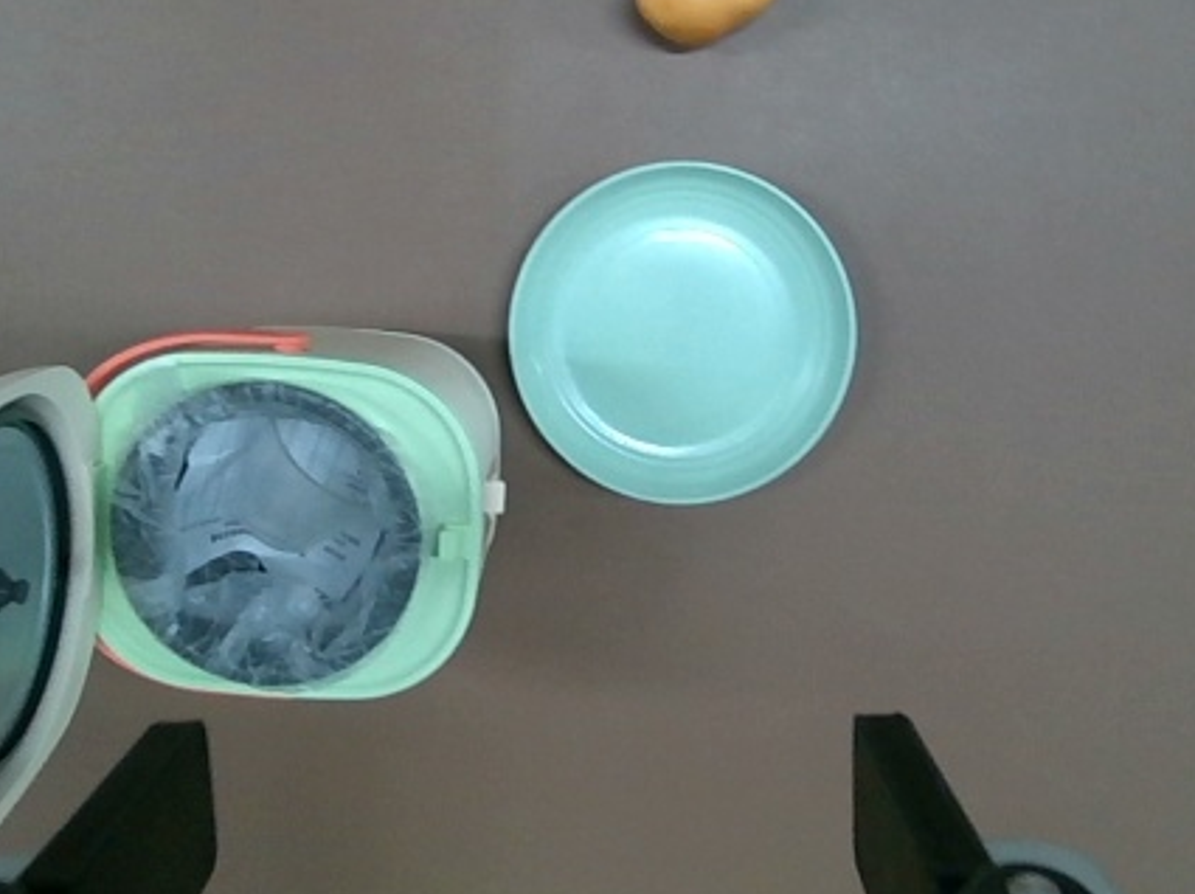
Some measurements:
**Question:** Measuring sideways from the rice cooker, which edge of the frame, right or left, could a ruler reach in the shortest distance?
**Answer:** left

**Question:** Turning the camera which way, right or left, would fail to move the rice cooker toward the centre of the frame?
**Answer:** right

